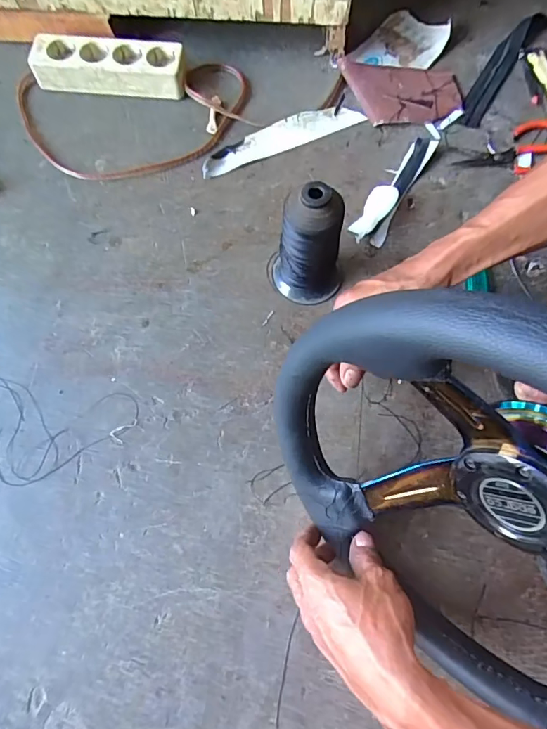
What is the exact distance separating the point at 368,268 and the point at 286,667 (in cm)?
42.3

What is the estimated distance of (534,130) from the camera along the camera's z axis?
23.90 inches

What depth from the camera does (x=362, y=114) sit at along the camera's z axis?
24.12 inches

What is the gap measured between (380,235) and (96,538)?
1.514 feet

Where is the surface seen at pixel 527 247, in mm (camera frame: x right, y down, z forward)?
(211, -97, 385)

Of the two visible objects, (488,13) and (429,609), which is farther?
(488,13)

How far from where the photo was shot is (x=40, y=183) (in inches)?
22.70

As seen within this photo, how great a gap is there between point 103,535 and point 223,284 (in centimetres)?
30.1

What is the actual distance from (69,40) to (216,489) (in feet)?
1.976

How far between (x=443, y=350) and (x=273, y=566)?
1.046 ft

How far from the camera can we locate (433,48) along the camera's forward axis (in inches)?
25.14

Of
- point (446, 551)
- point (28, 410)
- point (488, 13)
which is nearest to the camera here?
point (446, 551)

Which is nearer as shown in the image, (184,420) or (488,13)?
(184,420)

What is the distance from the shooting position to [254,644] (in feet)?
1.345

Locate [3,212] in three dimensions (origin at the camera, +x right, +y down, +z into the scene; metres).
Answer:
(-0.333, -0.186, 0.563)

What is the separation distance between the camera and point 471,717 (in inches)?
10.22

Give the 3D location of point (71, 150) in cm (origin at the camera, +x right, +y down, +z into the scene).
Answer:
(-26.4, -27.8, 59.9)

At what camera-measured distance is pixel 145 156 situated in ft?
1.960

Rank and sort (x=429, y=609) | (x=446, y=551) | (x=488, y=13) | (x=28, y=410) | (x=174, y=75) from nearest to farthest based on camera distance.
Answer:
1. (x=429, y=609)
2. (x=446, y=551)
3. (x=28, y=410)
4. (x=174, y=75)
5. (x=488, y=13)

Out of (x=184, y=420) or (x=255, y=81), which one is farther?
(x=255, y=81)

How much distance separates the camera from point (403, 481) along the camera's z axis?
372 millimetres

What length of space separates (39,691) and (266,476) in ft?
0.924

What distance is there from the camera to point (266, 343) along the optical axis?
1.680ft
